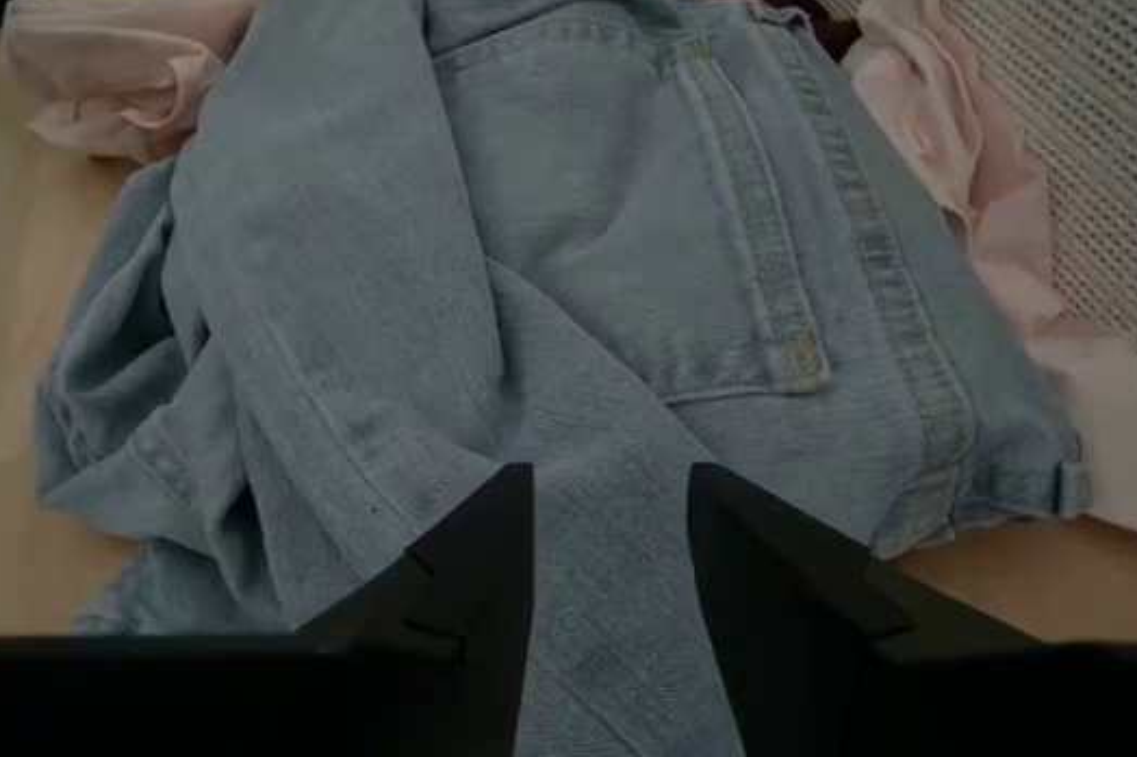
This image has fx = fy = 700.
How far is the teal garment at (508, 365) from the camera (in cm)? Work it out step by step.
True span ≈ 28.8 cm
Endpoints: (53, 365), (1029, 365)
Span in the image = 1029 - 53 = 976 px
Distance = focal length × true span / span in the image = 700 × 28.8 / 976 = 20.7 cm
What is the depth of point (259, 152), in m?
0.232
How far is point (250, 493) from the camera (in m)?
0.199
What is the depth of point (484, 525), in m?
0.081
